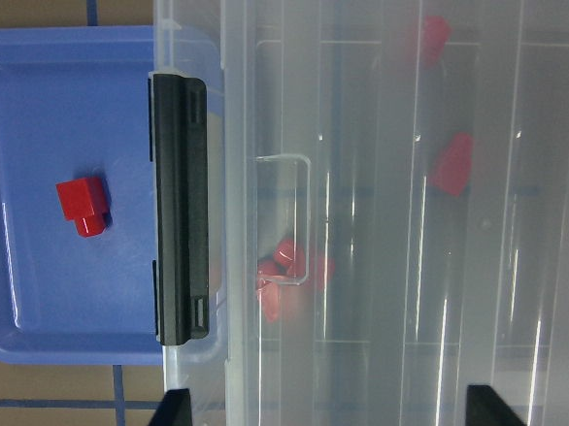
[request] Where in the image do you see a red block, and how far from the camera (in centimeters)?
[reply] [81, 206], 43.5 cm
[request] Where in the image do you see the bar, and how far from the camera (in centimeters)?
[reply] [180, 204], 29.2 cm
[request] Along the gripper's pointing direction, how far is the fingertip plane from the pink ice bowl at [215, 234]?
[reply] The camera can't see the pink ice bowl from here.
